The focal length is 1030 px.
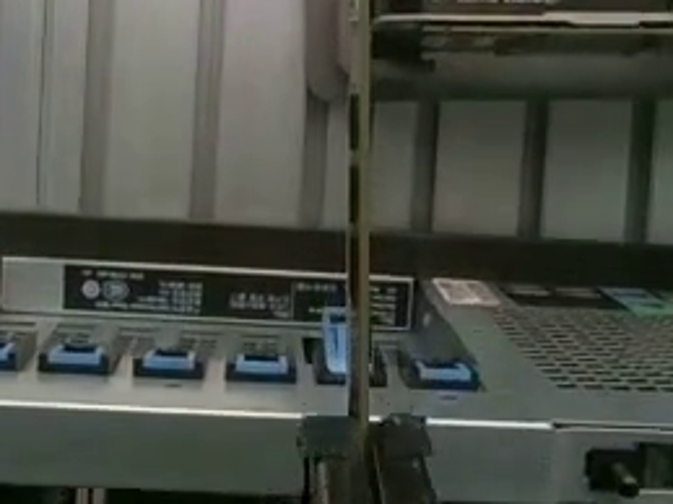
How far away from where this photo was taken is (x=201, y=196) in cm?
36.5

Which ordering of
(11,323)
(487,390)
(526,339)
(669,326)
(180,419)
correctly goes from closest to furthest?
(180,419) < (487,390) < (526,339) < (669,326) < (11,323)

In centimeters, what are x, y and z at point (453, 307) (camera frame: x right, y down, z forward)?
(3.6, 1.6, 32.1)

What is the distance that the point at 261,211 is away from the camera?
1.206 ft

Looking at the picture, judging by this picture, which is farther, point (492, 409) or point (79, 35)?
point (79, 35)

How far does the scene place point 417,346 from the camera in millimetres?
309

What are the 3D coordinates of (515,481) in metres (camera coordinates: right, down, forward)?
(0.036, 0.046, 0.213)

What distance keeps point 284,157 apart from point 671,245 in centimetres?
14.2

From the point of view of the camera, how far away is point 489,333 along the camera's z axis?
0.946 feet

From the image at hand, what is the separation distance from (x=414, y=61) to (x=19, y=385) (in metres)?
0.170

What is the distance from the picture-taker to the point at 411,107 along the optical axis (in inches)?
14.47

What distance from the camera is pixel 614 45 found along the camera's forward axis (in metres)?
0.309

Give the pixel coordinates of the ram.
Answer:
(359,167)

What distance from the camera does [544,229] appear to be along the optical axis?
377 mm

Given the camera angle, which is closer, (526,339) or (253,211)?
(526,339)

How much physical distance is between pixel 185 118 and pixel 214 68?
20mm

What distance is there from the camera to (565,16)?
286mm
